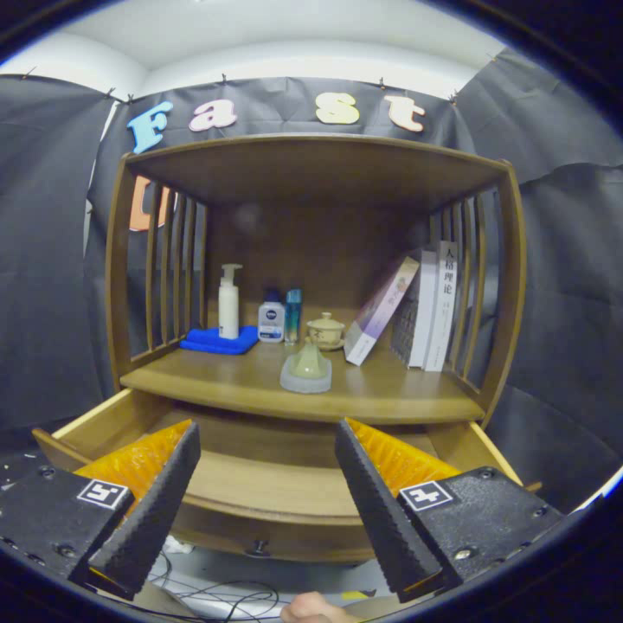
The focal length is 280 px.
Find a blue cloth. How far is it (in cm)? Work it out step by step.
Pixel: (203, 340)
Endpoints: (183, 340), (257, 340)
Apparent span = 257 - 183 = 74 px
Physical span: about 15.7 cm
Distance from the camera = focal length * physical span / apparent span = 280 * 15.7 / 74 = 59.4 cm
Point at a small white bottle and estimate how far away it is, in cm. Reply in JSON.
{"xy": [226, 292], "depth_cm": 59.7}
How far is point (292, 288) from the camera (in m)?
0.651
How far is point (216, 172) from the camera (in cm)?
39.3
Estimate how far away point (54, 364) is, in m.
0.897
